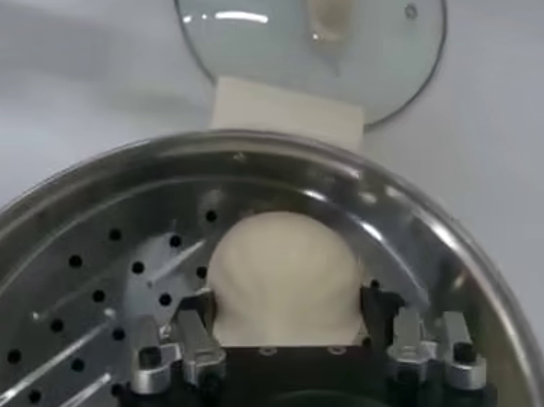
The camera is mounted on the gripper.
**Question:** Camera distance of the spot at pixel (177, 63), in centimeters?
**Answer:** 43.9 centimetres

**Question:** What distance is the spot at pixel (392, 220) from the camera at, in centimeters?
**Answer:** 26.5 centimetres

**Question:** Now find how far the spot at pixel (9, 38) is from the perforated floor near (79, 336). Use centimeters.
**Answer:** 30.1 centimetres

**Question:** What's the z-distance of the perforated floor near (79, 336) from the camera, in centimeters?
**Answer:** 25.2 centimetres

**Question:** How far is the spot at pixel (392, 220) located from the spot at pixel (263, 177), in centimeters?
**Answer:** 7.6 centimetres

